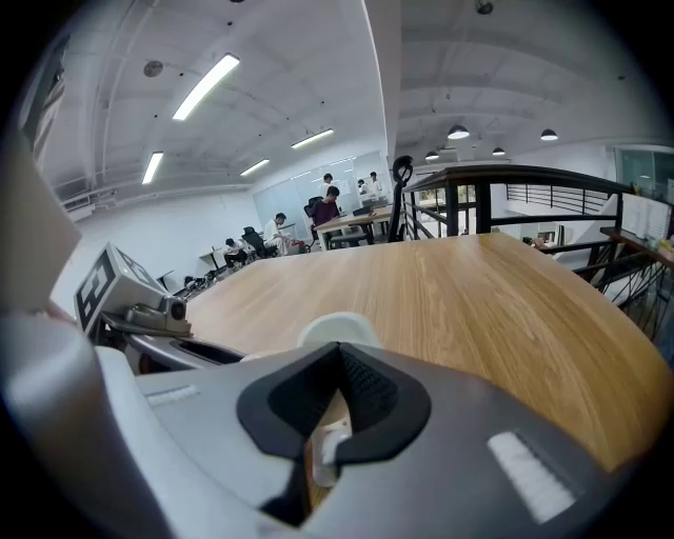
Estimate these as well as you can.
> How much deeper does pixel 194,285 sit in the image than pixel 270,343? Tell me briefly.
Something like 323 cm.
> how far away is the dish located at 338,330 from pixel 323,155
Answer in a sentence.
My estimate is 558 cm.
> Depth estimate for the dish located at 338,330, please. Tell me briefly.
15 cm from the camera.
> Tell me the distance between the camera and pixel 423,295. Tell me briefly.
About 27 cm.
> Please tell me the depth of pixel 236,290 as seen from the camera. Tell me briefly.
Somewhere near 50 cm.
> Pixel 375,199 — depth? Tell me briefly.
Around 295 cm.
